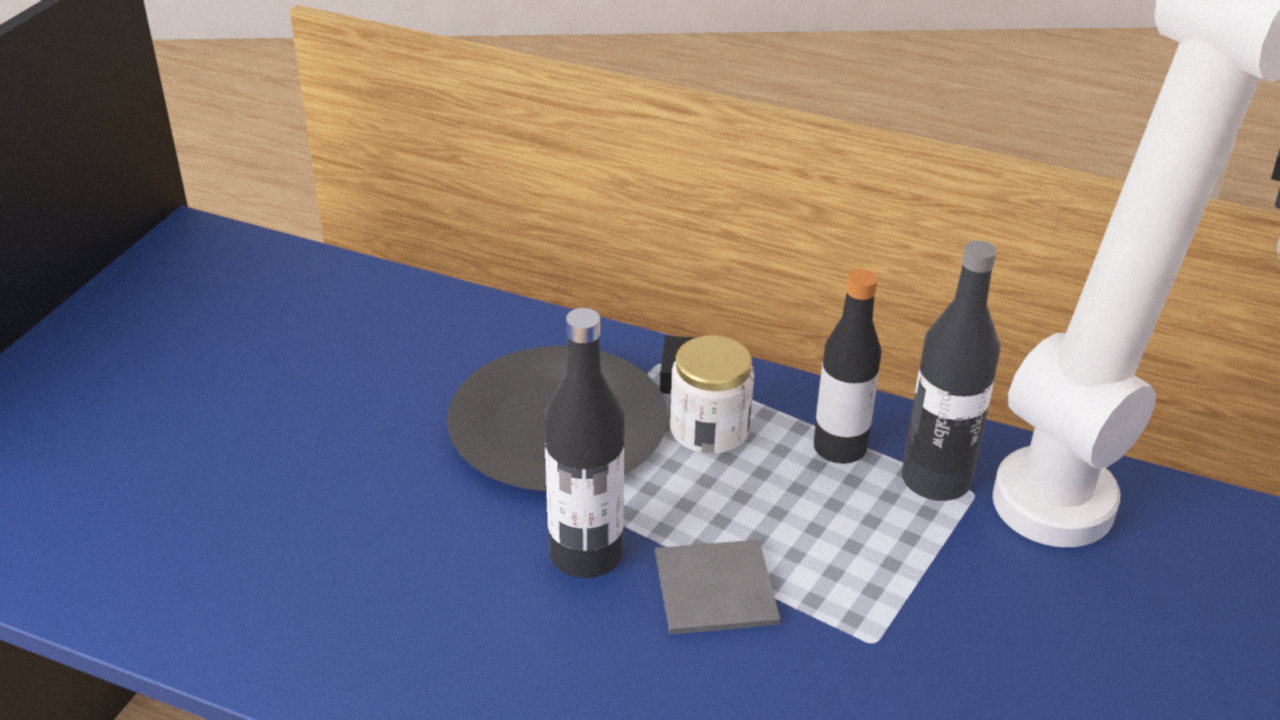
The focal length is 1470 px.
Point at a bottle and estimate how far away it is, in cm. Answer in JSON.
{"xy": [584, 459], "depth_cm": 137.5}
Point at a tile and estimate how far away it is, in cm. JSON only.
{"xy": [716, 587], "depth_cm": 145.8}
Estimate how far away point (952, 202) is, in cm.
190.8
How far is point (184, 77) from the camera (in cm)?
368.2
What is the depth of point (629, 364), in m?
1.72
